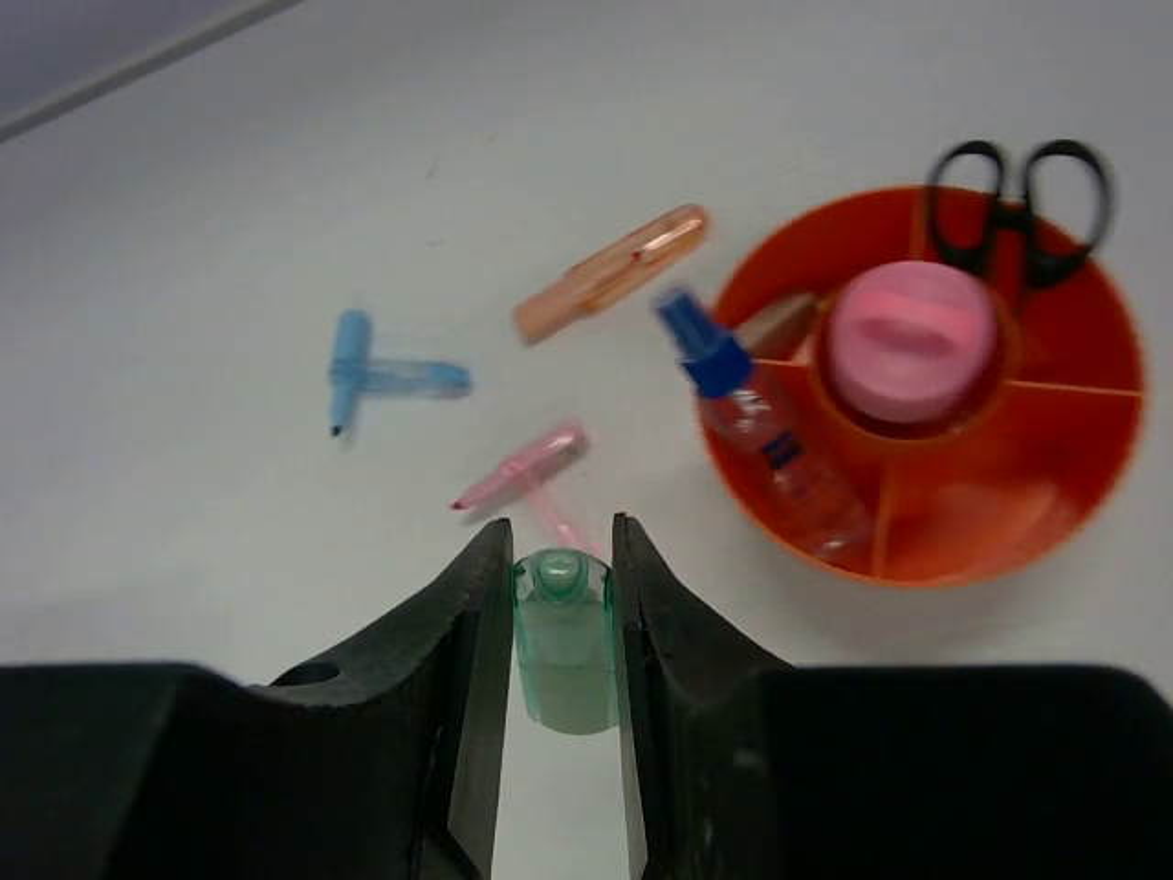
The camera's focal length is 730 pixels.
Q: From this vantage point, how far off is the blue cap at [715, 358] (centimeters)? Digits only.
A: 25.0
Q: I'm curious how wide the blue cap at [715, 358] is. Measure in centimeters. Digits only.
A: 1.7
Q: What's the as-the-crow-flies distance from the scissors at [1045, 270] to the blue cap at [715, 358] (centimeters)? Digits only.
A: 11.8
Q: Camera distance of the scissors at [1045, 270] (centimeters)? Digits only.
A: 24.8
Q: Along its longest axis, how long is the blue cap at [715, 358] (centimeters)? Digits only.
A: 4.0
